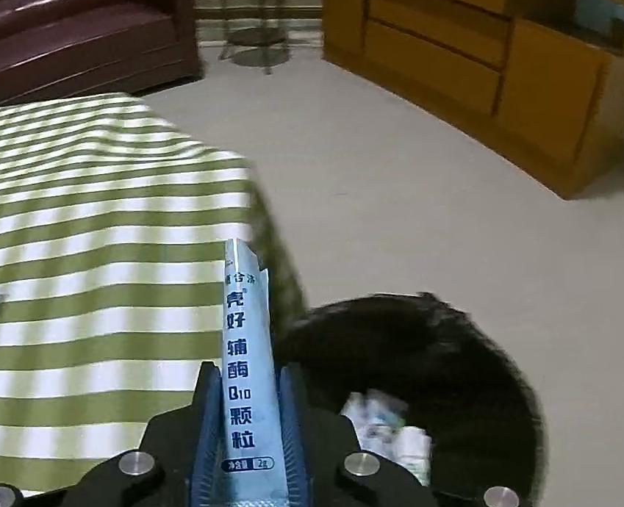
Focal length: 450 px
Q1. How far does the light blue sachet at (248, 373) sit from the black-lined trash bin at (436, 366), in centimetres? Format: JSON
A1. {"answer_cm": 25.0}

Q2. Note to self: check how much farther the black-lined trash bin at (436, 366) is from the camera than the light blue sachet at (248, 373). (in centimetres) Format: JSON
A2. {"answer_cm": 21.6}

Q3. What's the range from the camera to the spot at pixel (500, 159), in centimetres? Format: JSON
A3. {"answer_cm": 143.1}

